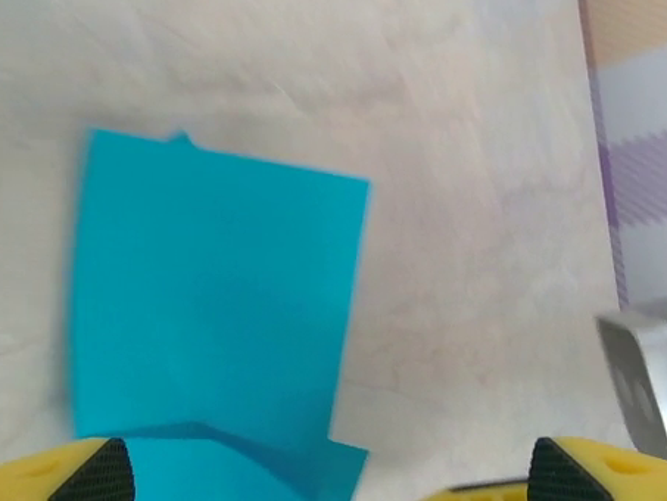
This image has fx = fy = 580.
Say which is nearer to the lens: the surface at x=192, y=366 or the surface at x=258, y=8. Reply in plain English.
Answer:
Comparing the surface at x=192, y=366 with the surface at x=258, y=8, the nearer to the camera is the surface at x=192, y=366.
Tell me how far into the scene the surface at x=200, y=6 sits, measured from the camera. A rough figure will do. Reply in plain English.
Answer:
The surface at x=200, y=6 sits 0.23 m from the camera.
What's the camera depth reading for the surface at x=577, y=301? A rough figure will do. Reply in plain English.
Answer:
Seen from the camera, the surface at x=577, y=301 lies at a depth of 0.47 m.
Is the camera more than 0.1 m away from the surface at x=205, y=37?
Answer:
yes
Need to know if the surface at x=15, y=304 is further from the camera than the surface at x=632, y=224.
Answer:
no
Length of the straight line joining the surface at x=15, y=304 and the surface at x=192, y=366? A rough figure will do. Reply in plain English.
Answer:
Taking depth into account, the surface at x=15, y=304 and the surface at x=192, y=366 are 0.06 m apart.
